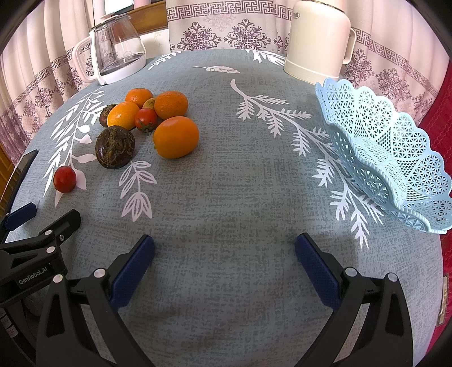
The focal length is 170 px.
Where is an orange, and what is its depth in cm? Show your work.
Location: (176, 137)
Opposite edges: (154, 147), (197, 127)
Size in the image = sqrt((197 - 154)**2 + (147 - 127)**2) = 47 px
True size ~ 4.1 cm
Depth = focal length * true size / size in the image = 170 * 4.1 / 47 = 14.8 cm
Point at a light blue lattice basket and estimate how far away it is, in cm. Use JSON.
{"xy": [350, 113], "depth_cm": 17.3}
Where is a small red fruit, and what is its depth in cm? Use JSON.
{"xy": [146, 116], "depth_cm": 16.8}
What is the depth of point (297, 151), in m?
0.155
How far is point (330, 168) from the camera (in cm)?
14.3
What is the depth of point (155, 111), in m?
0.175
